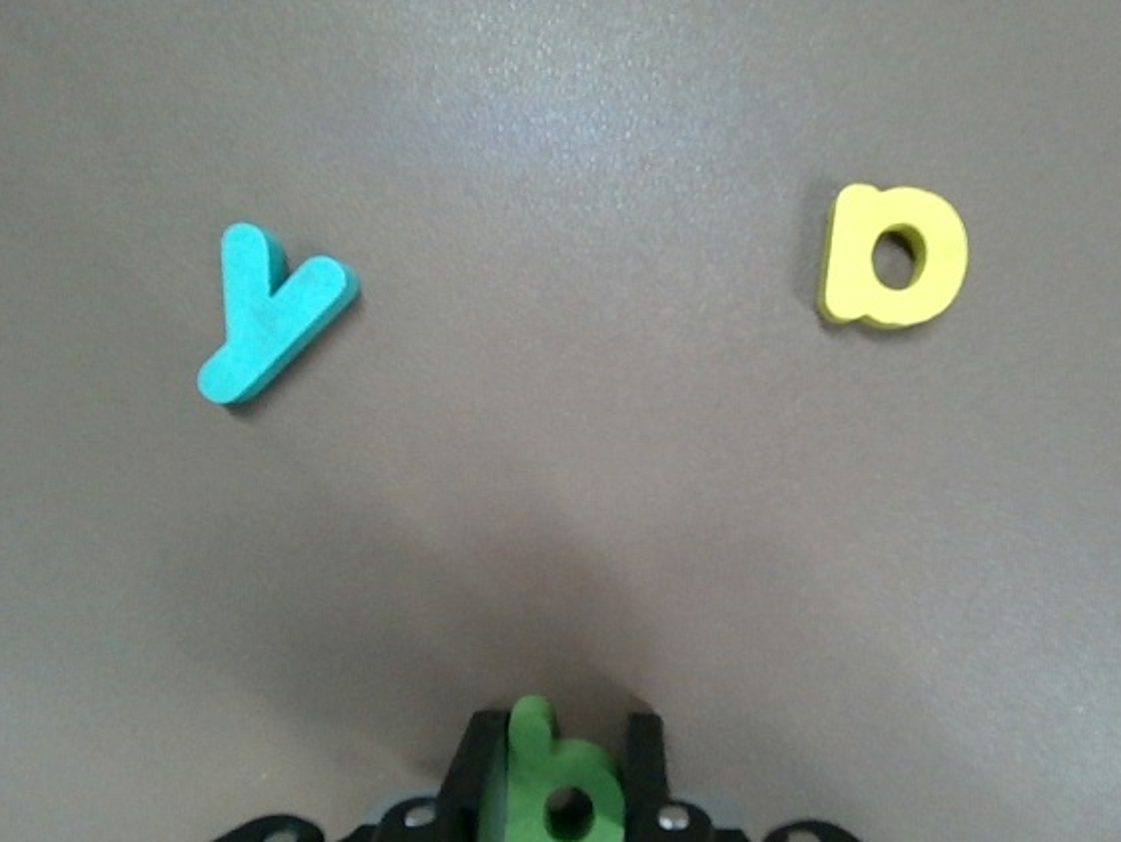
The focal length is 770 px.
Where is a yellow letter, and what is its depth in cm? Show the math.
Position in the image: (920, 218)
Edges: (826, 249), (965, 265)
Apparent size = sqrt((965 - 826)**2 + (265 - 249)**2) = 140 px
Actual size ~ 2.6 cm
Depth = focal length * actual size / apparent size = 770 * 2.6 / 140 = 14.3 cm
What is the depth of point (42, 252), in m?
0.146
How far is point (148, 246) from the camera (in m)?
0.146
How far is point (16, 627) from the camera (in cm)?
15.4
